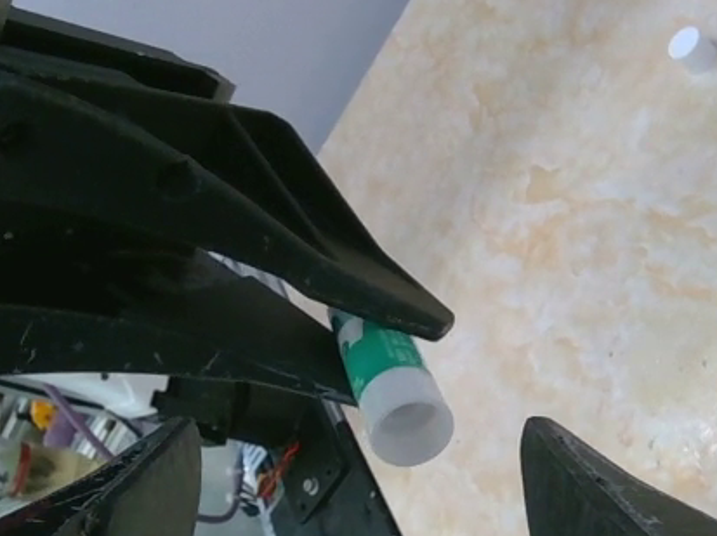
Pick the farther one: the green-and-white glue stick or the small white cap near (x=691, y=45).
small white cap
